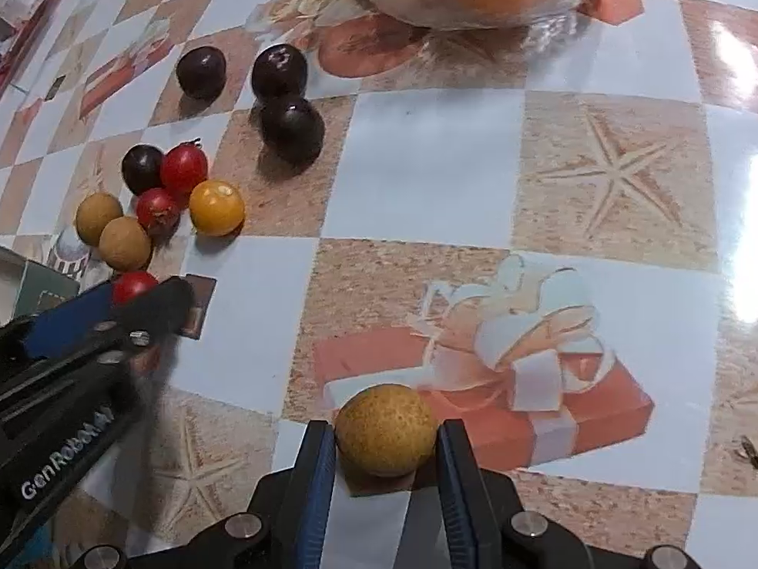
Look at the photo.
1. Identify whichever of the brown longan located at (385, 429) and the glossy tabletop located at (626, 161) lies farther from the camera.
The glossy tabletop is the more distant one.
